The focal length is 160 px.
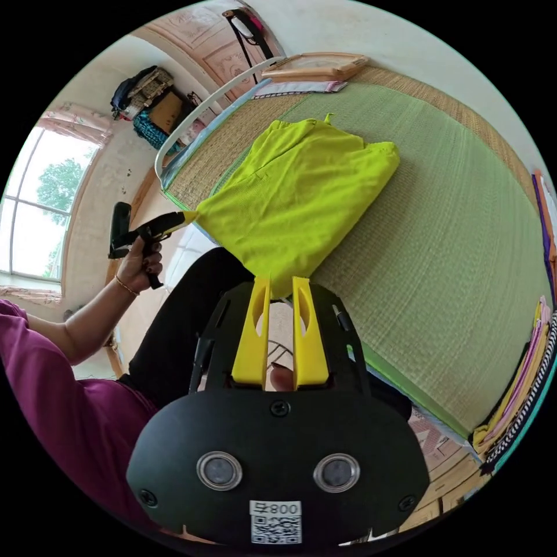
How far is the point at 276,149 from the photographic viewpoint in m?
0.32

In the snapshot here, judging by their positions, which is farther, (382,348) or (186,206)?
(186,206)

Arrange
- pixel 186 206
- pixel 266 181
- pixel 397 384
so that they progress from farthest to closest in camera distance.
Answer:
pixel 186 206 > pixel 266 181 > pixel 397 384

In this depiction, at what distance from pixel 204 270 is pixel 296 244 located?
252mm

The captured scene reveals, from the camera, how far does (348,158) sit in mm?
282

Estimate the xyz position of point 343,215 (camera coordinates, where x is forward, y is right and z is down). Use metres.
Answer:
(0.265, 0.109, -0.122)

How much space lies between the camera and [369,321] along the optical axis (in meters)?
0.26

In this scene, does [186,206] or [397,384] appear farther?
[186,206]

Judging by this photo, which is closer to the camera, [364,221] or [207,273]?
[364,221]

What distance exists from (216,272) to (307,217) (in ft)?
0.85

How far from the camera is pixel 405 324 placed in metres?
0.24

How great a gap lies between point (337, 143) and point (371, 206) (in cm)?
17.2

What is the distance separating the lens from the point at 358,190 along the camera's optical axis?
25.8cm

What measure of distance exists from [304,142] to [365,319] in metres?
0.40

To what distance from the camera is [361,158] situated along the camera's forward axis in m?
0.27

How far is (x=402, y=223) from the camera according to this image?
267 mm

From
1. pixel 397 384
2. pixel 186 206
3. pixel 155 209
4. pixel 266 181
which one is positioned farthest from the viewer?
pixel 155 209

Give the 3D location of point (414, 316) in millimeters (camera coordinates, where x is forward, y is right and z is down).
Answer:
(235, 242, 60)

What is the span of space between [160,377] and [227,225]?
0.40 meters

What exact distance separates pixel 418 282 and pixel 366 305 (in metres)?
0.11

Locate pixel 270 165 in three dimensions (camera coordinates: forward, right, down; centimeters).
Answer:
(31.5, -2.6, -27.2)

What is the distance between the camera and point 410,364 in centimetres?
22.3

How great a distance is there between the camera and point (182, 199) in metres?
0.46
